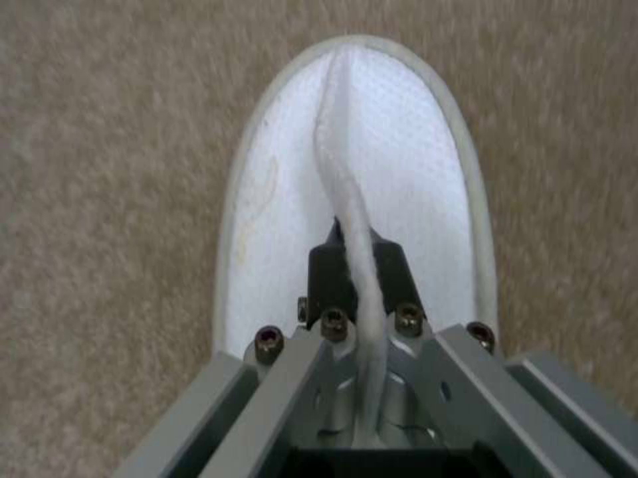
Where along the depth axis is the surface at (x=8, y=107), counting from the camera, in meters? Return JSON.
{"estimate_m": 0.202}
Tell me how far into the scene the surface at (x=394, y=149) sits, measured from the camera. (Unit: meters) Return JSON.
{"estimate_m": 0.149}
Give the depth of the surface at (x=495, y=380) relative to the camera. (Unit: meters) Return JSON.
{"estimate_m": 0.067}
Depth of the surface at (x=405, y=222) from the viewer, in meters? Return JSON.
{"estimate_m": 0.141}
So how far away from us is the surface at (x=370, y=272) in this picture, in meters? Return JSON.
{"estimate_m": 0.108}
